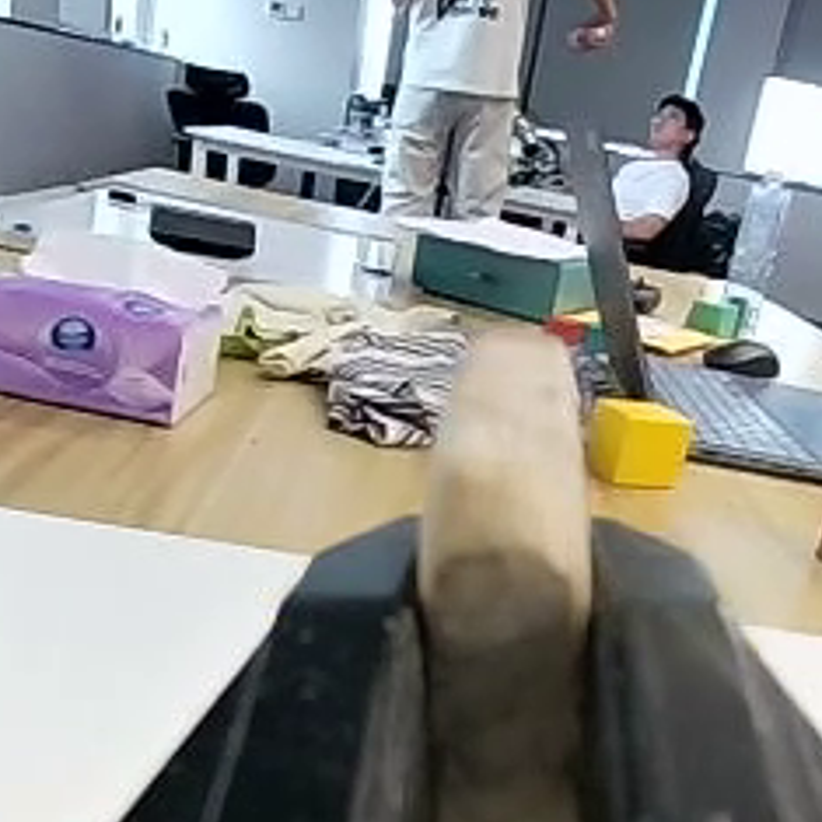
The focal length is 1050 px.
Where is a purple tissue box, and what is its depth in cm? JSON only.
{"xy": [57, 344], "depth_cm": 59.0}
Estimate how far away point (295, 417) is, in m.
0.654
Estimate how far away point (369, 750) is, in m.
0.066
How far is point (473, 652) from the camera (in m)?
0.078
